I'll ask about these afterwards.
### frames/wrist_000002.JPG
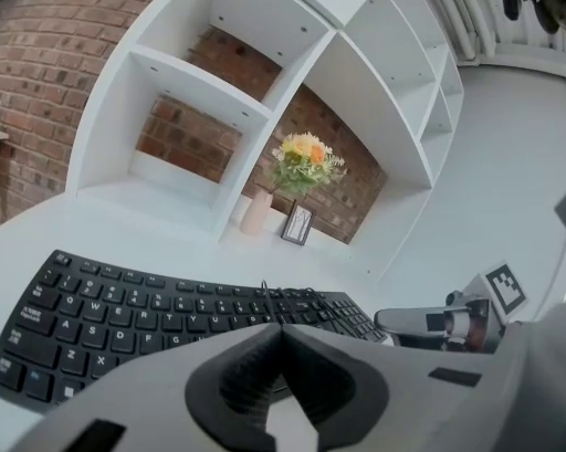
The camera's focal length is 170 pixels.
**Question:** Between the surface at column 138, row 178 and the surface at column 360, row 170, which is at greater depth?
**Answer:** The surface at column 360, row 170.

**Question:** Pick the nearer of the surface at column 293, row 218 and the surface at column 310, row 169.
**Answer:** The surface at column 310, row 169.

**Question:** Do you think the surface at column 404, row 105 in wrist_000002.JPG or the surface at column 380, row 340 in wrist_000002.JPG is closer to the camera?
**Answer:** The surface at column 380, row 340 in wrist_000002.JPG.

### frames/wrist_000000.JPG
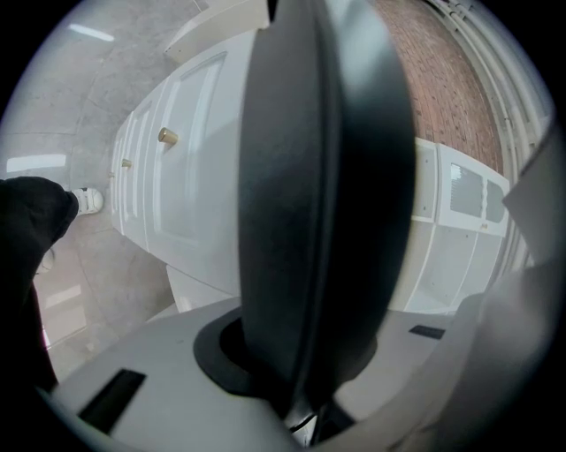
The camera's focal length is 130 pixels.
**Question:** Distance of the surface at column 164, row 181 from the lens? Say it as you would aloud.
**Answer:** One hundred fifty-five millimetres.

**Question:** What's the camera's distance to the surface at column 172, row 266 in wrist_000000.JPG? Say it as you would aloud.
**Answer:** One hundred seventy-one millimetres.

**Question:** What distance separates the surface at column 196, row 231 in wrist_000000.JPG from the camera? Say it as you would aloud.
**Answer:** One hundred forty-five millimetres.

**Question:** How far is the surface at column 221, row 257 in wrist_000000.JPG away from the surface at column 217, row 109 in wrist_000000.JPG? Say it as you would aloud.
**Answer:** One hundred seventy-four millimetres.

